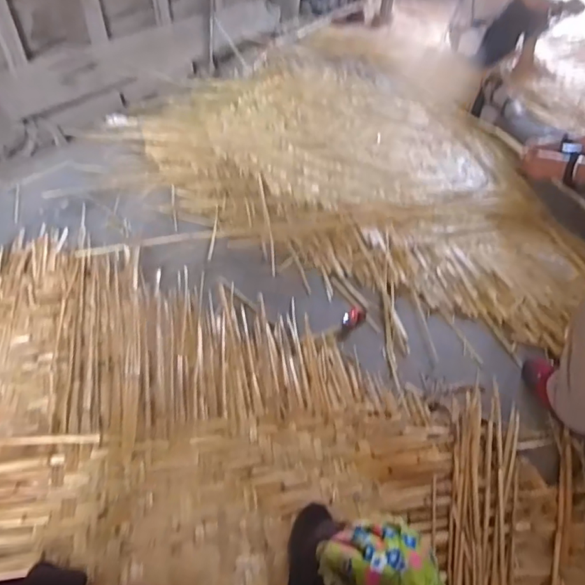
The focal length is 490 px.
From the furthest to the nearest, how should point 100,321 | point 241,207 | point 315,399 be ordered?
point 241,207
point 100,321
point 315,399

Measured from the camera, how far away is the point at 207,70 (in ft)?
7.421

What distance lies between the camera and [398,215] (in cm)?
154.0

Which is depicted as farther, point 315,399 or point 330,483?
point 315,399

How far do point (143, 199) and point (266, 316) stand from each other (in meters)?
0.652

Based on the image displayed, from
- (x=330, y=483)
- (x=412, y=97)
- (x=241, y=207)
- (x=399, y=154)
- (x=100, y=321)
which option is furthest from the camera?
(x=412, y=97)

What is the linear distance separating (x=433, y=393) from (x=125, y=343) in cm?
73.0

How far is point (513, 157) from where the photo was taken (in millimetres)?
1828

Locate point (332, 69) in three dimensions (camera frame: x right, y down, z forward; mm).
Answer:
(197, -1087, 2401)

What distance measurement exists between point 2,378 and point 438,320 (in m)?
1.052

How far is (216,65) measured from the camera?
2397 millimetres

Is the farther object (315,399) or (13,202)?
(13,202)

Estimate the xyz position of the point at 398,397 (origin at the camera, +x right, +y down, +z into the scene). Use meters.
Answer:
(0.242, 0.240, 1.099)

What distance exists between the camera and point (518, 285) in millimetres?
1368

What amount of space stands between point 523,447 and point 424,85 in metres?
1.831

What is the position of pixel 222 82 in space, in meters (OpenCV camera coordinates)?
(-0.310, -0.941, 2.240)

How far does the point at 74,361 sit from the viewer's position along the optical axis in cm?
115.8

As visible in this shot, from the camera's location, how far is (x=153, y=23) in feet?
6.841

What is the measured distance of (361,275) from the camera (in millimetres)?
1393

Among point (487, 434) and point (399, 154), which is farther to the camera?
point (399, 154)

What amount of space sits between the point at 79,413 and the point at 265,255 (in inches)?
24.94

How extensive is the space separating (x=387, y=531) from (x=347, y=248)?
42.32 inches

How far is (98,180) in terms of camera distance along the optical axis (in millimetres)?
1694
